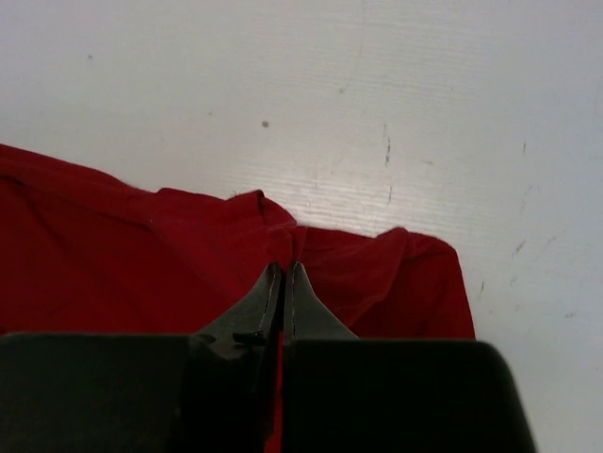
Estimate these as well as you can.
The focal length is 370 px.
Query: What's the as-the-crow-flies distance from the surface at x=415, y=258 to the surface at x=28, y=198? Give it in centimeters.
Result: 38.7 centimeters
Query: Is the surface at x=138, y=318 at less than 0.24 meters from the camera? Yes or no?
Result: No
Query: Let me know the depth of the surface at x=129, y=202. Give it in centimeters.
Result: It's 34.3 centimeters away.
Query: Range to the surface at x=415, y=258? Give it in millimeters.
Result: Looks like 292 millimeters.
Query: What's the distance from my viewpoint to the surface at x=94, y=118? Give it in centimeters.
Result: Somewhere near 36.8 centimeters.
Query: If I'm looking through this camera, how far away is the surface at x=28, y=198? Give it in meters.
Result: Estimated at 0.378 meters.
